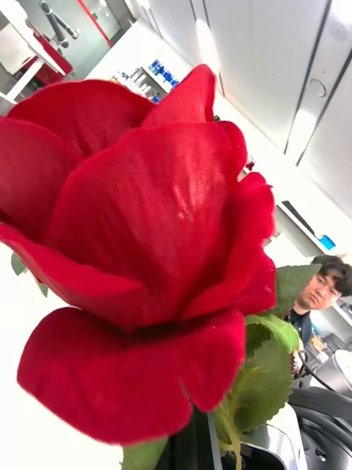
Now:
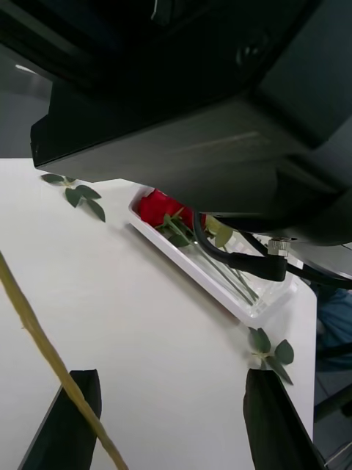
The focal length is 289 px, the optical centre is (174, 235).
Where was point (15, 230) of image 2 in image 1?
out of view
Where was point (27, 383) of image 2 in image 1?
out of view
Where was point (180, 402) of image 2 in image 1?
out of view
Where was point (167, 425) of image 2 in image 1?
out of view
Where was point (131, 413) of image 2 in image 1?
out of view
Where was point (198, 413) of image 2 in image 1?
out of view
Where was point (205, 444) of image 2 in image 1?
out of view
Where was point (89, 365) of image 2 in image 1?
out of view
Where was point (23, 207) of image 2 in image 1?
out of view
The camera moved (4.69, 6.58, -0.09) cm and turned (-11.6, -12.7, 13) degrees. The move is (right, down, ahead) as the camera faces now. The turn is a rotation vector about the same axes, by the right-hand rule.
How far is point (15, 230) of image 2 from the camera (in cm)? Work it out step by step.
Match in image 1: out of view, so can't triangulate
Estimated depth ≈ 43.8 cm
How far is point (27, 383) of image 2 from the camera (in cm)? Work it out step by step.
Match in image 1: out of view, so can't triangulate
Estimated depth ≈ 28.6 cm
